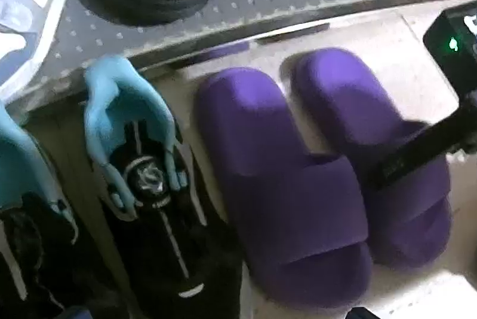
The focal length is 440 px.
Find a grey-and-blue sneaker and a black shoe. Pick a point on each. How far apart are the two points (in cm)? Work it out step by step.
Grey-and-blue sneaker: pixel (5, 6), depth: about 30.1 cm
Black shoe: pixel (180, 254), depth: about 32.0 cm
Gap across the image: about 24.3 cm
Depth gap = 32.0 - 30.1 = 1.9 cm
Total distance = sqrt(gap across the image^2 + depth gap^2) = sqrt(24.3^2 + 1.9^2) = 24.4 cm
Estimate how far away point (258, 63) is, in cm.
44.8
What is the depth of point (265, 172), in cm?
37.6
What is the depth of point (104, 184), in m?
0.309
